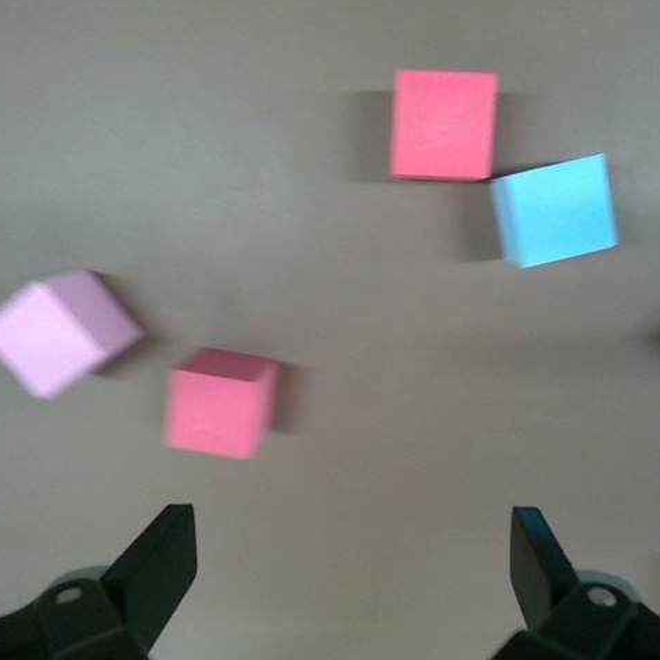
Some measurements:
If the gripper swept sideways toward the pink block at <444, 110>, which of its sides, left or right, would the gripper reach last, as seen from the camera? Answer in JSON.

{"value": "right"}

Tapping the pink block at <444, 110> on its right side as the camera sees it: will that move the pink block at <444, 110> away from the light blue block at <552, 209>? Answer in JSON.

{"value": "yes"}

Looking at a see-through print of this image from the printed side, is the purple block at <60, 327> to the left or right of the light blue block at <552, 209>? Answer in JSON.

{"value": "left"}

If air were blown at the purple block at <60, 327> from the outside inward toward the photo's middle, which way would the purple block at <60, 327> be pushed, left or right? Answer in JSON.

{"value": "right"}

